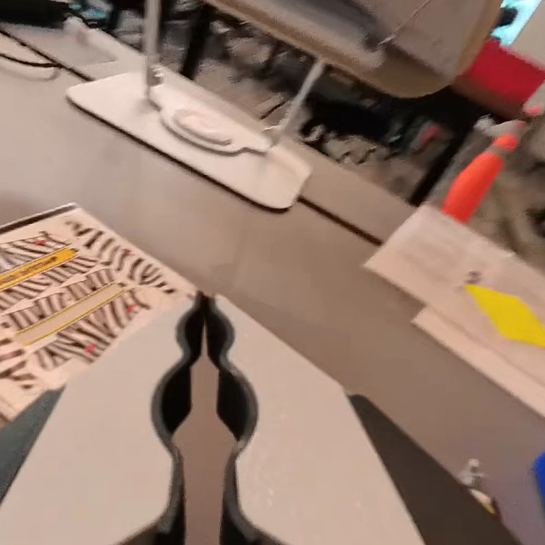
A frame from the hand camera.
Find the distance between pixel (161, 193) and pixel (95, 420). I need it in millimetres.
319 mm

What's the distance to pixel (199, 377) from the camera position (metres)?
0.245 m

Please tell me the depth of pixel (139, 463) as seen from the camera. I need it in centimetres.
7.4 cm

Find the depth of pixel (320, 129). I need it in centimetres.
252.3 cm

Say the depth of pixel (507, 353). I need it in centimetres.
43.1 cm

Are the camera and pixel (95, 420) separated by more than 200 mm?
No

